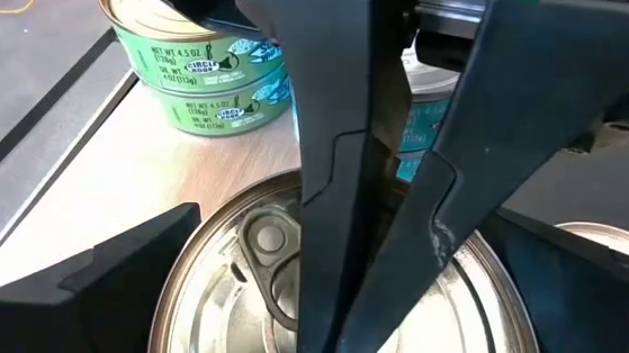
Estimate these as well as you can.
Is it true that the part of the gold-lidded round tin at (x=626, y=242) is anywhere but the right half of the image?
no
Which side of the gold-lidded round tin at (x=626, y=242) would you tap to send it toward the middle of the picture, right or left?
right
